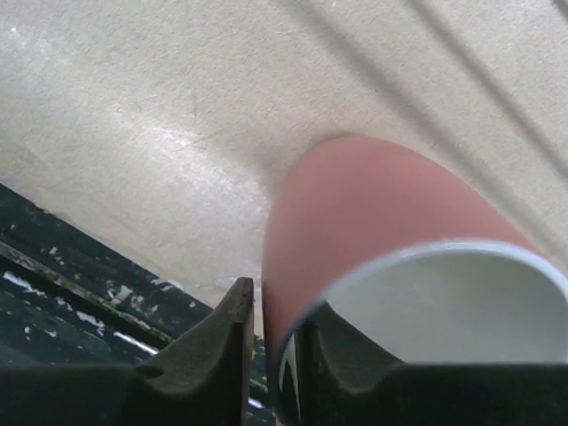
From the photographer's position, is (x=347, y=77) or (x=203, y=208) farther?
(x=203, y=208)

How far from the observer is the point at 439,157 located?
0.198m

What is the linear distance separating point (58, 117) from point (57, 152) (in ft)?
0.049

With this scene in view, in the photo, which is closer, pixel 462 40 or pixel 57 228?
pixel 462 40

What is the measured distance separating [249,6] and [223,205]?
0.080 metres

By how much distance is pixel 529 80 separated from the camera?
18.6 centimetres

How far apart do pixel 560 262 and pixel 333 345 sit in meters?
0.196

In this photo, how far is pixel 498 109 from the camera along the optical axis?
0.190m

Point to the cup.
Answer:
(384, 233)

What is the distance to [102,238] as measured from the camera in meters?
0.202

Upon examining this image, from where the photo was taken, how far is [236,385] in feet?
0.306

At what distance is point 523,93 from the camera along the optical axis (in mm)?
188

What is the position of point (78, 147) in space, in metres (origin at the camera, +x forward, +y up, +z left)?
(0.182, 0.027, 0.083)

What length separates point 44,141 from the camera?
0.587ft

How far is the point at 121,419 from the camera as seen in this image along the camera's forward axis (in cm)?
3.6

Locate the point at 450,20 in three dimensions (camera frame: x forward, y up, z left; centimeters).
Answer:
(17.2, 7.2, -6.2)

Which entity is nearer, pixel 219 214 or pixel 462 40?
pixel 462 40

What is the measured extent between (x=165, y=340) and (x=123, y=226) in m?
0.069
